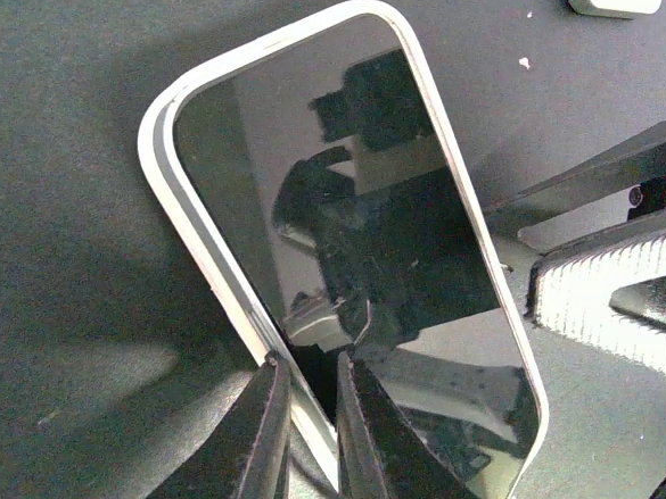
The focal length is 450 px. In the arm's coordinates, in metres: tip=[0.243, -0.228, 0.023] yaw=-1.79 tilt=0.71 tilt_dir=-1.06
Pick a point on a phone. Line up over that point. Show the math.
Phone: at (302, 163)
Going straight down, the gripper lands at: (292, 372)
Offset right in the image ≈ 0.002 m
Offset up in the image ≈ 0.049 m
Image right, in the arm's axes = (cos(yaw), sin(yaw)) = (cos(-1.79), sin(-1.79)) = (-0.217, -0.976)
Image up, in the arm's axes = (-sin(yaw), cos(yaw)) = (0.976, -0.217)
Move = offset right × image right + offset up × image up = 0.002 × (-0.217, -0.976) + 0.049 × (0.976, -0.217) = (0.047, -0.013) m
Target = tip + move = (0.243, -0.228) + (0.047, -0.013) = (0.290, -0.241) m
Length of the move = √(0.047² + (-0.013)²) = 0.049 m
Lined up before moving (within 0.02 m)? 0.049 ≥ 0.02, so no
